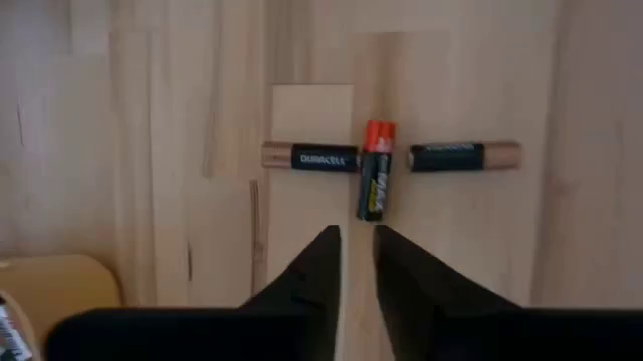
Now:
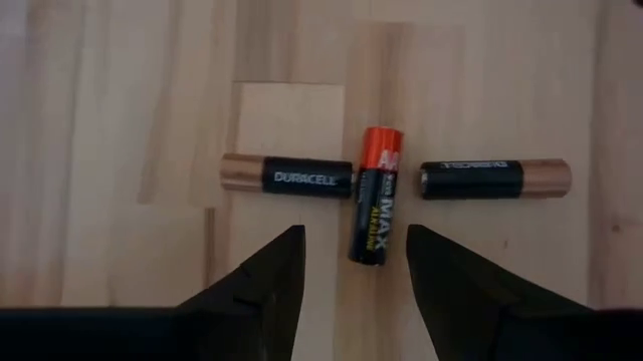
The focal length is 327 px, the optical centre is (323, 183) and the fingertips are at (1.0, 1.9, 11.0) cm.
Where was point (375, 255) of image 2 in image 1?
[374, 214]
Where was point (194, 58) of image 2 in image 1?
[235, 66]
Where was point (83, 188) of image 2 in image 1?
[162, 168]
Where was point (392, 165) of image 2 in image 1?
[387, 149]
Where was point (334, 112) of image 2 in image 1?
[344, 106]
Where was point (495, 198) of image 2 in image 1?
[466, 171]
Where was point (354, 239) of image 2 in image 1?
[359, 203]
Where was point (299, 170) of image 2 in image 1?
[318, 154]
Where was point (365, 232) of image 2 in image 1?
[367, 199]
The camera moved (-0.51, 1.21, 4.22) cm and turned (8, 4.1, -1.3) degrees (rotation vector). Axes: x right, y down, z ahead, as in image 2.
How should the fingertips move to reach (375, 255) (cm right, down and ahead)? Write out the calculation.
Same point in image 1: (374, 214)
Lens distortion: small
With the camera's turn undone = (374, 214) rotated by (-8, -4.1, 1.3) degrees = (350, 261)
Parallax in x = 350 - 375 = -25 px
Pixels from centre = 350 - 323 = 27 px
Depth = (focal length * move right - pixels from centre * move ahead) / parallax = (327 * (-0.51) - 27 * 4.22) / (-25) = (-166.77 - 113.94) / (-25) = -280.71 / (-25) = 11.2 cm
Right of the camera = (x - centre x) * depth / focal length = (375 - 323) * 11.2 / 327 = 1.8 cm
Down from the camera = (y - centre y) * depth / focal length = (255 - 183) * 11.2 / 327 = 2.5 cm
Offset = (right, down, depth) - fingertips = (1.8, 2.5, 11.2) - (1.0, 1.9, 11.0) = (0.8, 0.6, 0.2) cm
Between the fingers? yes
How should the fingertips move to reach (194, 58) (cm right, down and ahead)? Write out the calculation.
Same point in image 1: (235, 66)
Lens distortion: small
With the camera's turn undone = (235, 66) rotated by (-8, -4.1, 1.3) degrees = (216, 111)
Parallax in y = 111 - 58 = 53 px
Pixels from centre = 111 - 183 = -72 px
Depth = (focal length * move down - pixels from centre * move ahead) / parallax = (327 * 1.21 - (-72) * 4.22) / 53 = (395.67 - (-303.84)) / 53 = 699.51 / 53 = 13.2 cm
Right of the camera = (x - centre x) * depth / focal length = (194 - 323) * 13.2 / 327 = -5.2 cm
Down from the camera = (y - centre y) * depth / focal length = (58 - 183) * 13.2 / 327 = -5.0 cm
Offset = (right, down, depth) - fingertips = (-5.2, -5.0, 13.2) - (1.0, 1.9, 11.0) = (-6.2, -6.9, 2.2) cm
Between the fingers? no
